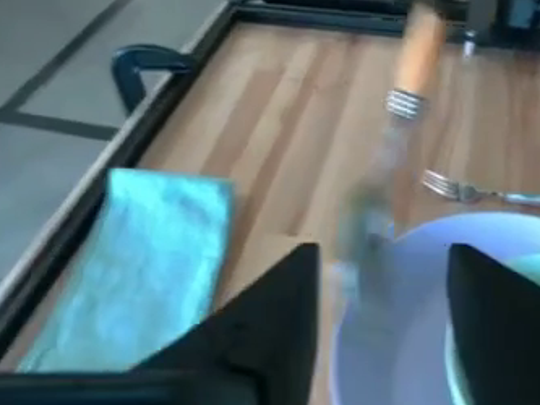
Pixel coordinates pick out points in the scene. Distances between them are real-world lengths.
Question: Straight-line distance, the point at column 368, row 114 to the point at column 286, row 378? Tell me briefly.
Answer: Estimated: 20.2 inches.

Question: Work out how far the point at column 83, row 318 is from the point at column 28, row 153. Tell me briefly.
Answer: Straight line: 69.1 inches.

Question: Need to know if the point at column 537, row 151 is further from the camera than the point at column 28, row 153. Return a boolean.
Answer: False

